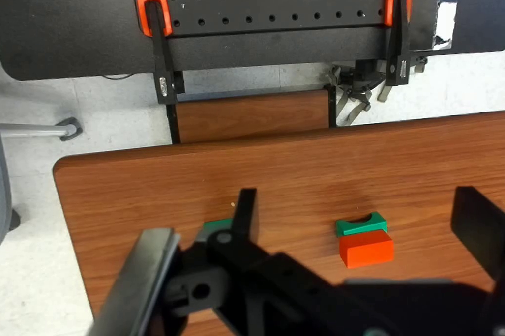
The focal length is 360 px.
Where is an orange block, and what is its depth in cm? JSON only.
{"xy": [367, 249], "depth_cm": 44.5}
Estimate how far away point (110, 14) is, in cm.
36.9
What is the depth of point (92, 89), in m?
1.039
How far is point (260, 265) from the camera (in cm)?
9.3
